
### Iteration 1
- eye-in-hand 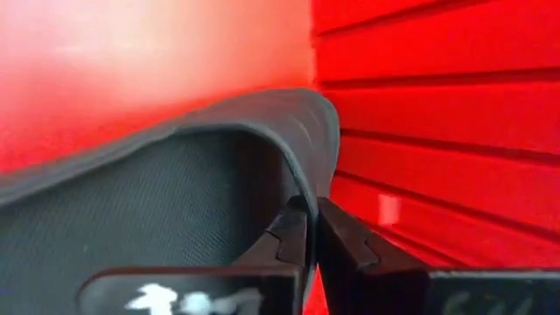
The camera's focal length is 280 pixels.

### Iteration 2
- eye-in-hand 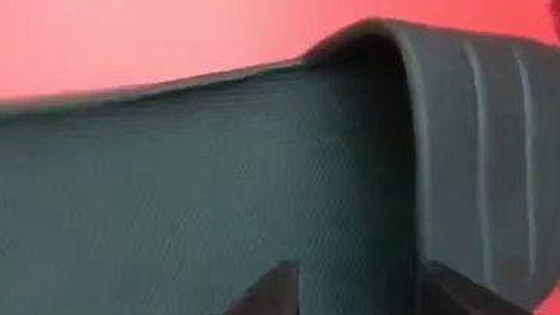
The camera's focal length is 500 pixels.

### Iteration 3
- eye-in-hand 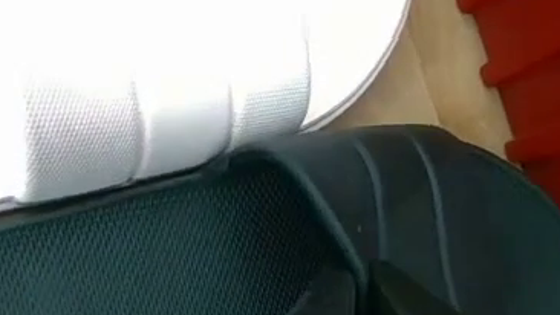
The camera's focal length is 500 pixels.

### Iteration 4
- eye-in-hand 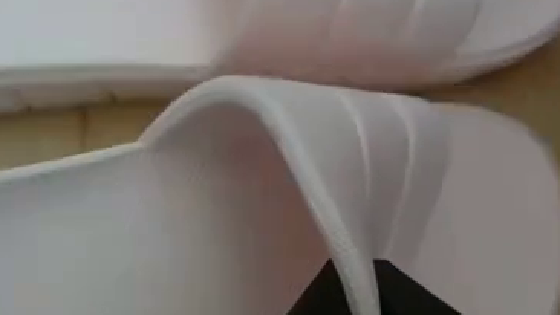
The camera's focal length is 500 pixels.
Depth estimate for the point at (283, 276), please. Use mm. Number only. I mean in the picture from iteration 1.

34

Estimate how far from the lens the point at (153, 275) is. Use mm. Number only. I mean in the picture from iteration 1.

34

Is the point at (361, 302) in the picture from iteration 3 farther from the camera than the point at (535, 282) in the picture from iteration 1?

Yes.

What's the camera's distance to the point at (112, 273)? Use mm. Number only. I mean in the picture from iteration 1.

34

